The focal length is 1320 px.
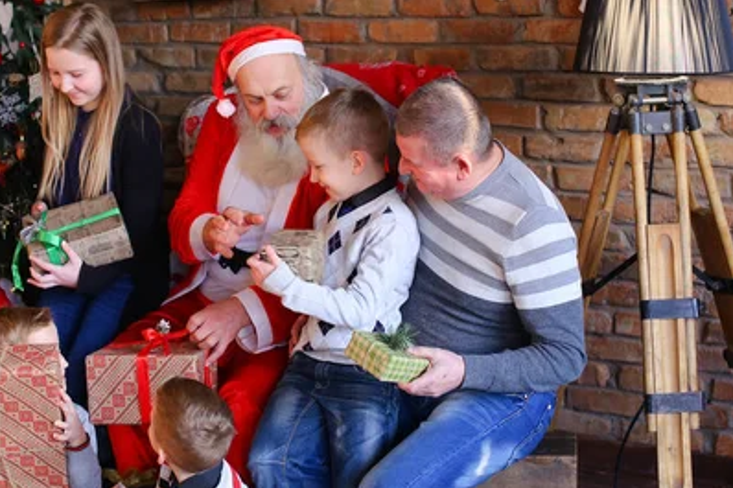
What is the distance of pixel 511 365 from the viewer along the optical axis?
2.99 m

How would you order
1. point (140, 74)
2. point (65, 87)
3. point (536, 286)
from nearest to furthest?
1. point (536, 286)
2. point (65, 87)
3. point (140, 74)

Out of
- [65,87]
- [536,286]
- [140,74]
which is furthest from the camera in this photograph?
[140,74]

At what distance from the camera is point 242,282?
362 centimetres

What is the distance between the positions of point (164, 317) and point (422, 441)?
0.98 m

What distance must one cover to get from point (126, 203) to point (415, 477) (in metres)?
1.33

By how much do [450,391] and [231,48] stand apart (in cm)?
113

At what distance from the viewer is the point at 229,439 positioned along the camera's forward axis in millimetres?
2849

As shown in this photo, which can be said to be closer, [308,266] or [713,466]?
[308,266]

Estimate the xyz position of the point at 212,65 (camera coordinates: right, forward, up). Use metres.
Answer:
(-0.56, 4.73, 0.65)

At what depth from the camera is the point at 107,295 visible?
3761 mm

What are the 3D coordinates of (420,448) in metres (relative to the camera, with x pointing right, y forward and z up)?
(0.12, 2.97, -0.46)

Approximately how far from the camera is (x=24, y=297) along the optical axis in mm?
4261

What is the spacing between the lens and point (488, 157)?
3.07m

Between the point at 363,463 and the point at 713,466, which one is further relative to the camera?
the point at 713,466

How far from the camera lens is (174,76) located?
483 cm

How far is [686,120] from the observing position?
3.45 m

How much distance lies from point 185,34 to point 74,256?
145cm

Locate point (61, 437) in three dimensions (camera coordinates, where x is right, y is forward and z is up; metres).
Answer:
(-0.70, 3.01, -0.44)

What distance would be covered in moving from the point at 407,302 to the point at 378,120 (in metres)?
0.45

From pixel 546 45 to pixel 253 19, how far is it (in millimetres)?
1139

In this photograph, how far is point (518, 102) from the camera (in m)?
4.10
